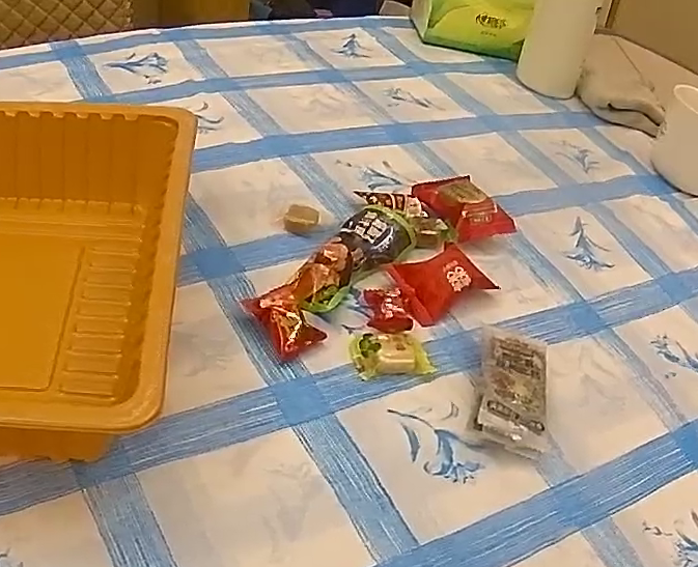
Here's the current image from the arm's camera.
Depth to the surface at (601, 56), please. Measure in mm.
928mm from the camera.
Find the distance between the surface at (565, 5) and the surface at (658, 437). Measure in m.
It's about 0.476m.
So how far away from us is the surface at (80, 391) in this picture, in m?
It's roughly 0.375m from the lens.
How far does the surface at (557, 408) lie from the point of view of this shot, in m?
I'd estimate 0.439m.
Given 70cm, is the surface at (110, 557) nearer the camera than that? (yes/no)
Yes.
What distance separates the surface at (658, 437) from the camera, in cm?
Estimated at 44.0cm.
